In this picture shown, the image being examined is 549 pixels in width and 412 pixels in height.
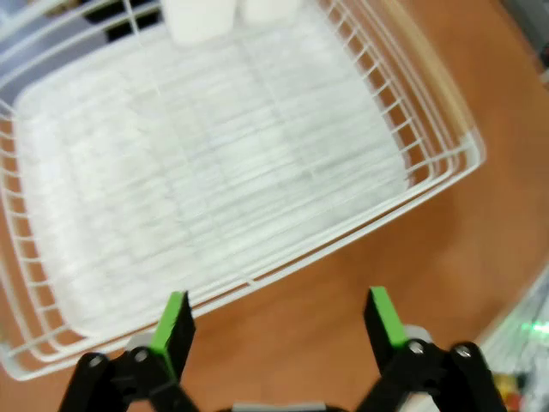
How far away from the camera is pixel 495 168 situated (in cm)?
41.9

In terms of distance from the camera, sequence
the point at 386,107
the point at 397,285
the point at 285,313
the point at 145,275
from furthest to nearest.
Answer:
the point at 386,107, the point at 397,285, the point at 285,313, the point at 145,275

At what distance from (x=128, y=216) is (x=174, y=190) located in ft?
0.190

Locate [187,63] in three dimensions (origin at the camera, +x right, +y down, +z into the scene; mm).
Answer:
(-106, -181, 345)

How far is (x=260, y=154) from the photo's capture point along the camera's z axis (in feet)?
1.125

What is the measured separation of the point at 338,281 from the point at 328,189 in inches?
4.19

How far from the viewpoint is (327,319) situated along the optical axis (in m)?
0.334

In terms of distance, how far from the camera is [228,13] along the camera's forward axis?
25.9cm

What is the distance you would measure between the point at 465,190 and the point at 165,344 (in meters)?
0.440

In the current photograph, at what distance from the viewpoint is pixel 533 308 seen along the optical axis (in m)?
0.492

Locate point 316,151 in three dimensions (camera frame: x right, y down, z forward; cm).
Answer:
(5.0, -6.9, 35.6)

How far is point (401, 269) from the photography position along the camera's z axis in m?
0.360

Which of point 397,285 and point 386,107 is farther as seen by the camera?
point 386,107

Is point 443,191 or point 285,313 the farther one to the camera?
point 443,191

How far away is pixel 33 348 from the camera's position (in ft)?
0.846

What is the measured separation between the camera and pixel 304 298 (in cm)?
33.2

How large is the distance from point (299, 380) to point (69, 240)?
0.302 meters

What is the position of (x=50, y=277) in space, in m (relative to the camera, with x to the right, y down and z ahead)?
(-0.249, 0.074, 0.278)

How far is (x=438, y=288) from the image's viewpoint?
14.55 inches

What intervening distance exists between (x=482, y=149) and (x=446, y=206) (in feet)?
0.451

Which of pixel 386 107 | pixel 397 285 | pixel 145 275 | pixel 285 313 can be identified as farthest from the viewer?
pixel 386 107

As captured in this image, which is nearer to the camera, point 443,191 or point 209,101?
point 209,101

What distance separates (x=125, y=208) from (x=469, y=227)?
45.4 centimetres
